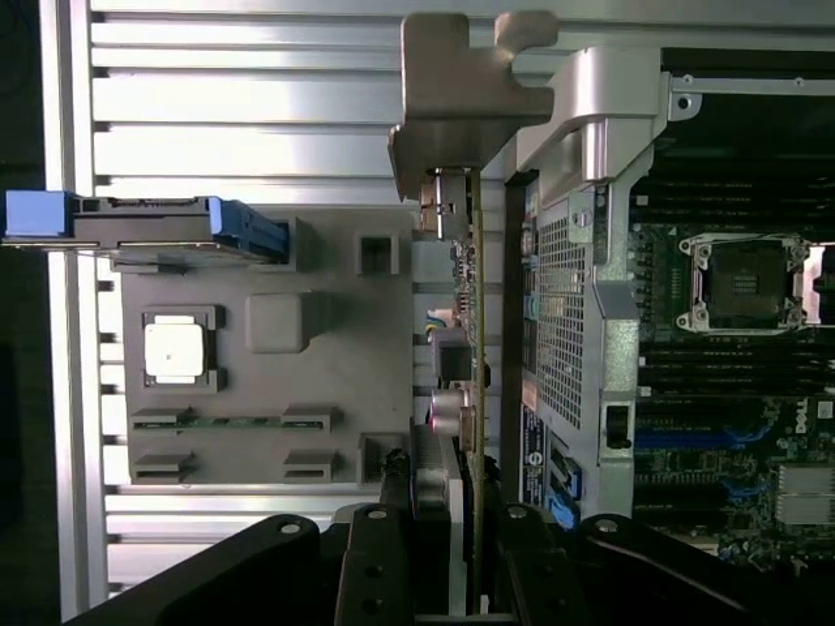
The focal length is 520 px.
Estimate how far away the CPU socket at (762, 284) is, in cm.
38.4
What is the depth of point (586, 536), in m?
0.100
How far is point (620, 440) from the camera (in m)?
0.231
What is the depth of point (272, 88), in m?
0.383
